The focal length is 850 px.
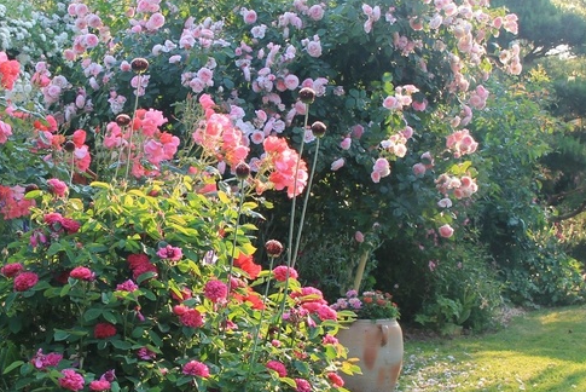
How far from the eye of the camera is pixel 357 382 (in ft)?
17.4

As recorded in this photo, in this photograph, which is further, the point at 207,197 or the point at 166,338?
the point at 207,197

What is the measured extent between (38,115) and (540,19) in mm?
10792

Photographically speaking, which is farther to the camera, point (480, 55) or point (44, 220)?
point (480, 55)

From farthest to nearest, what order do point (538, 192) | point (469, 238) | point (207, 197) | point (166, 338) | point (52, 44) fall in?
point (538, 192) → point (469, 238) → point (52, 44) → point (207, 197) → point (166, 338)

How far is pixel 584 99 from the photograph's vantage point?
12.7 meters

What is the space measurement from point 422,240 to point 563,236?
5653 mm

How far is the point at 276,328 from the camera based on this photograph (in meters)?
2.76

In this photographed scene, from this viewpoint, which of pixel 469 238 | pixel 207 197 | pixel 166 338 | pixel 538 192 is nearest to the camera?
pixel 166 338

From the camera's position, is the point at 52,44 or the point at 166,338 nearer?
the point at 166,338

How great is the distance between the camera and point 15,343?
2473 mm

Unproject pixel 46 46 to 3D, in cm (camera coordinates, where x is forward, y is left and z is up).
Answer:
(685, 204, 124)

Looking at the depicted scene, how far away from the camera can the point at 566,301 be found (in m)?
10.3

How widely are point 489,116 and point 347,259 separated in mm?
2158

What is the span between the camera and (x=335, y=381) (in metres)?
2.75

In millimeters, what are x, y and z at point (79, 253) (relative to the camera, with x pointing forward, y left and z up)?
(2415, 621, -167)

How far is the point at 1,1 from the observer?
21.8 feet

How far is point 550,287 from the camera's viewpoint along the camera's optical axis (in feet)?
33.3

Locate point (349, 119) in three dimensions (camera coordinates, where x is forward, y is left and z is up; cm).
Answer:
(578, -38, 52)

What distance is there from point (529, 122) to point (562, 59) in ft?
14.4

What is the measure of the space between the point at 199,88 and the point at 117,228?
8.90ft

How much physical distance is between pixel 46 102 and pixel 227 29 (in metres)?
1.37

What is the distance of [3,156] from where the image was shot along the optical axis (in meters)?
3.57
